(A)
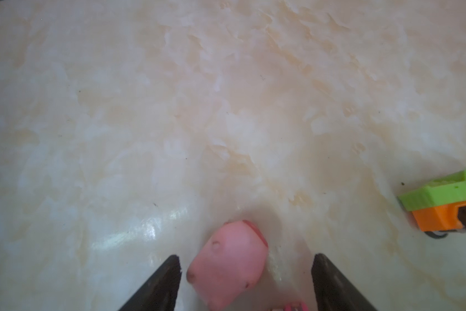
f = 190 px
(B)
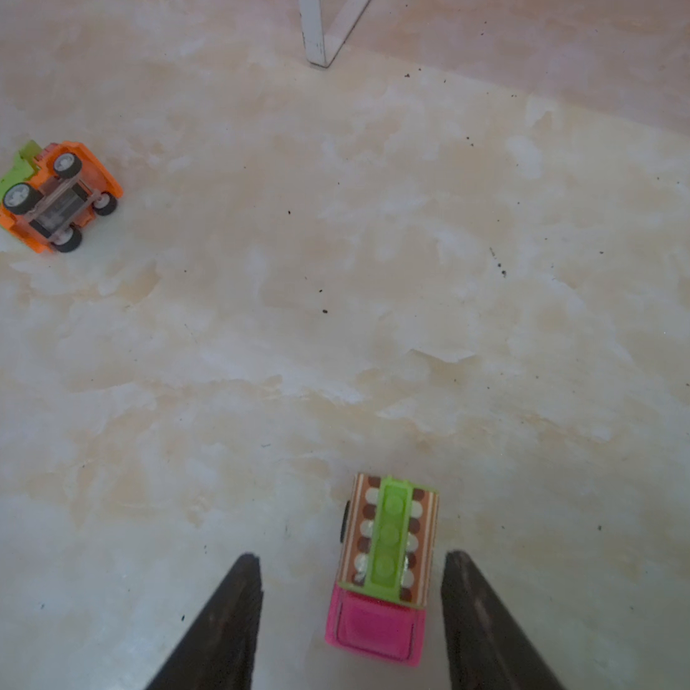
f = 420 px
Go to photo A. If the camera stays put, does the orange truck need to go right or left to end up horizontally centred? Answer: Left
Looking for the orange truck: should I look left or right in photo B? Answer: Left
